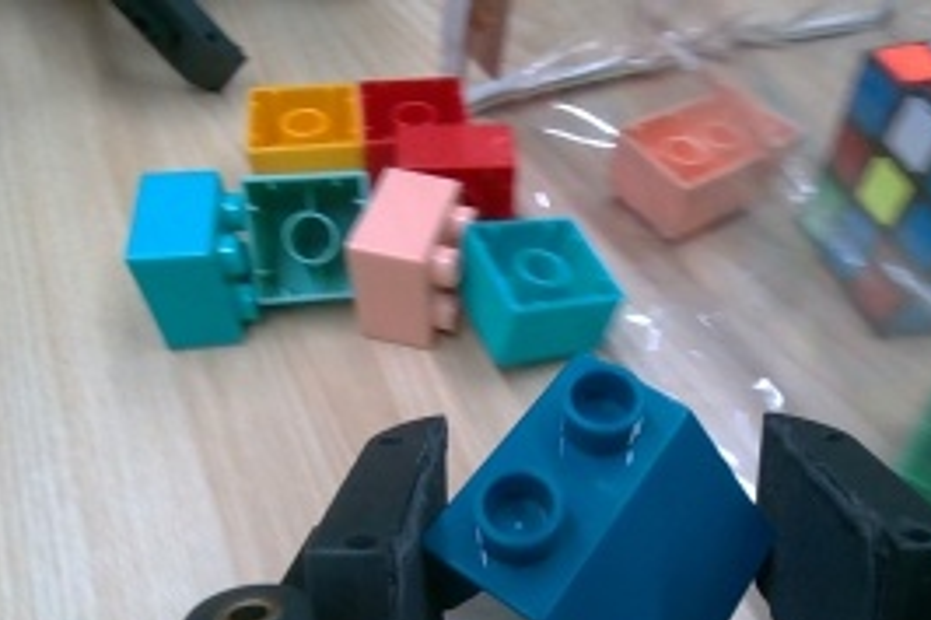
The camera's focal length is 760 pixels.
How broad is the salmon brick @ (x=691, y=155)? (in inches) Around 1.4 in.
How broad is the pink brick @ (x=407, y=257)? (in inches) Around 1.0 in.
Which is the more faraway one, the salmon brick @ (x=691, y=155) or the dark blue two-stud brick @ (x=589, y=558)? The salmon brick.
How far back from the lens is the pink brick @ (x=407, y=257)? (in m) Around 0.177 m.
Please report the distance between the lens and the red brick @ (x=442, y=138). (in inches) Around 8.1 in.
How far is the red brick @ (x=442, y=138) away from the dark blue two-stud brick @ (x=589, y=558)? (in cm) Around 16.1 cm.
